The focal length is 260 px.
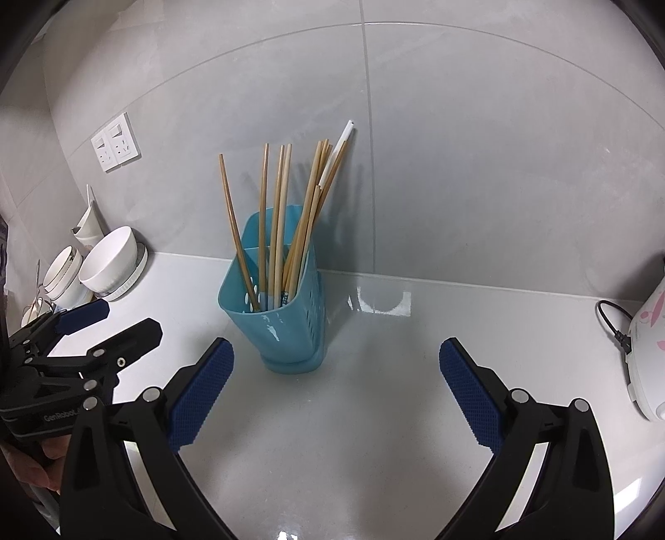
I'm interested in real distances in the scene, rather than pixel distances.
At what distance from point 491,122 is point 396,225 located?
17.1 centimetres

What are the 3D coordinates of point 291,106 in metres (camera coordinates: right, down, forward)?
(-0.051, -0.174, 0.227)

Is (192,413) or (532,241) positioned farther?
(532,241)

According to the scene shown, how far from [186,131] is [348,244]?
282 millimetres

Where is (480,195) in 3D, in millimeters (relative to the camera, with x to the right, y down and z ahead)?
(160, -85, 249)

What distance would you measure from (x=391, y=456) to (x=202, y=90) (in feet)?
1.529

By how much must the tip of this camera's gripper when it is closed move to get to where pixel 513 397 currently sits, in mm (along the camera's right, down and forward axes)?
(56, 5, -68)

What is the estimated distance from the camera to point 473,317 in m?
0.314

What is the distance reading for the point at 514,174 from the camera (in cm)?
21.7

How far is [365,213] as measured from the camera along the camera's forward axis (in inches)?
12.15

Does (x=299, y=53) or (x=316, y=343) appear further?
(x=316, y=343)

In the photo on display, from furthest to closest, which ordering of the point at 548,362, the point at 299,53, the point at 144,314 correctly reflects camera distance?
1. the point at 144,314
2. the point at 548,362
3. the point at 299,53

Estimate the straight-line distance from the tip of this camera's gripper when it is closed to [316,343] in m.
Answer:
0.169

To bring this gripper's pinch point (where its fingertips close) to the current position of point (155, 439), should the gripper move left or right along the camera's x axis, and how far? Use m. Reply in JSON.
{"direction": "left", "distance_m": 0.051}

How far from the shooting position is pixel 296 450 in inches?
8.73

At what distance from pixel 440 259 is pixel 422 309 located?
0.073 m

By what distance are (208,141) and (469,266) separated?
0.394m

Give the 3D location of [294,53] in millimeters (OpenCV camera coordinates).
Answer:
(-45, -214, 181)

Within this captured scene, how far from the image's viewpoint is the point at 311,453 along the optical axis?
219mm

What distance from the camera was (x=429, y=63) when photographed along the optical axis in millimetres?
164

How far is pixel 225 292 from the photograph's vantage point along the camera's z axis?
0.731 ft

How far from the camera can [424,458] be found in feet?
0.663

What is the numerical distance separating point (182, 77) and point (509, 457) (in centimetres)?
41.1

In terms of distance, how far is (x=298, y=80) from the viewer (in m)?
0.204

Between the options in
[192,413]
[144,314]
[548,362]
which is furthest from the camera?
[144,314]

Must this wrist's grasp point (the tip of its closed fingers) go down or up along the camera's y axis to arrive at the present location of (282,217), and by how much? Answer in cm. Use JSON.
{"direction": "up", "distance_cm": 8.9}

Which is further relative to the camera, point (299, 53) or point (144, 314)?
point (144, 314)
